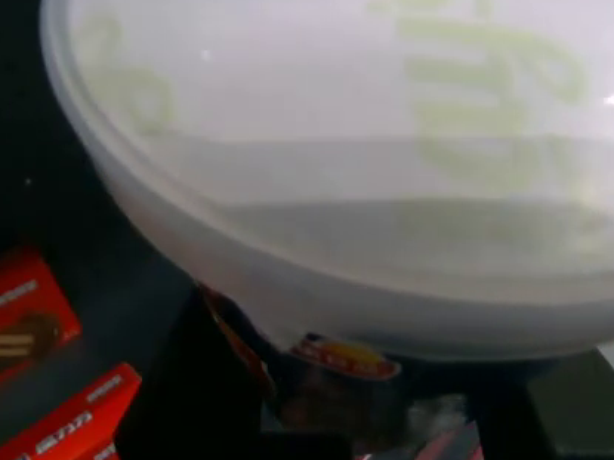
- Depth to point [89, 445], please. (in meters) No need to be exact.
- Roughly 0.29 meters.
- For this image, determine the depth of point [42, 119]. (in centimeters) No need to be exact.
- Roughly 40 centimeters.
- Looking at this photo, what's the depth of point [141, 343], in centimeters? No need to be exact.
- Roughly 48 centimeters.
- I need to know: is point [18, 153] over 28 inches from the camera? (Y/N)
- N.
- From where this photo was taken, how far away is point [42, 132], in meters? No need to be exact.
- Roughly 0.40 meters.
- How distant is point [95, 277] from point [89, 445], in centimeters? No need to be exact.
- Roughly 25 centimeters.
